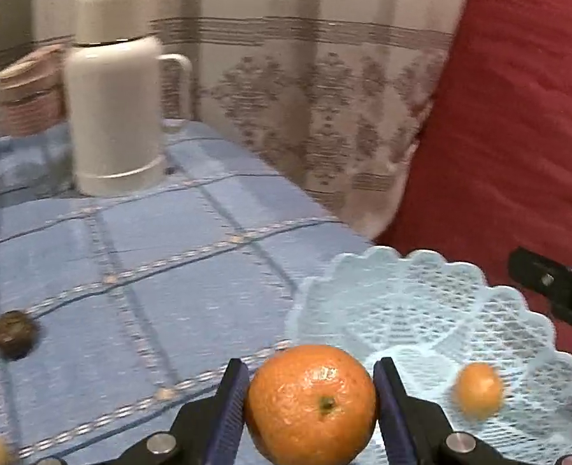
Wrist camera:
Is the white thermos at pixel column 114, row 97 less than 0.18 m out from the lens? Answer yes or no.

no

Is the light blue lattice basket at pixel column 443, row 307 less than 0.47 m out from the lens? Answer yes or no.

yes

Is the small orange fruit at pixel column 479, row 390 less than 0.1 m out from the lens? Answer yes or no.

no

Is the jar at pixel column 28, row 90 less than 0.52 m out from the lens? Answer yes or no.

yes

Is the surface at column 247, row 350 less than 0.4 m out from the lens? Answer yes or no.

yes

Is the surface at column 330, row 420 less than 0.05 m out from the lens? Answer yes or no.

no

